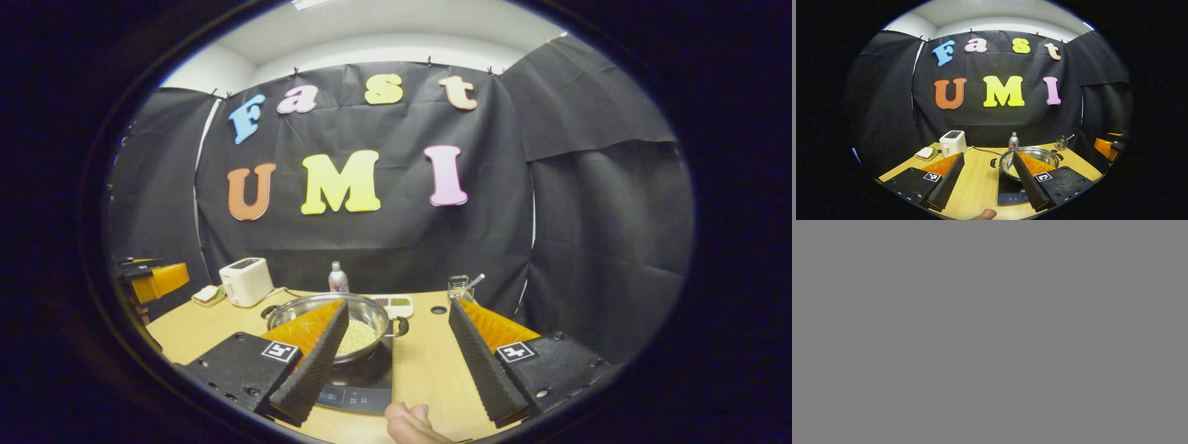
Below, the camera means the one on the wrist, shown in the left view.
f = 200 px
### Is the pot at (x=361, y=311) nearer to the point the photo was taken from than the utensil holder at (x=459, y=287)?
yes

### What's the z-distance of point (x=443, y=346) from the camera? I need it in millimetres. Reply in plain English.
Along the camera's viewing axis, point (x=443, y=346) is 390 millimetres out.

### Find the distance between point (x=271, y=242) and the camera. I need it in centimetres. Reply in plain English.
Along the camera's viewing axis, point (x=271, y=242) is 81.3 centimetres out.

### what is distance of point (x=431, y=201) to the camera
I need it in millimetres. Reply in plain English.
From where the picture was taken, point (x=431, y=201) is about 824 millimetres away.

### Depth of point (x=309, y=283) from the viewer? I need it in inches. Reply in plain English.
Along the camera's viewing axis, point (x=309, y=283) is 33.2 inches out.

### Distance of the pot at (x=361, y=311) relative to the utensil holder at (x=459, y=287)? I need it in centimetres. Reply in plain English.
Straight-line distance, the utensil holder at (x=459, y=287) to the pot at (x=361, y=311): 31.8 centimetres.

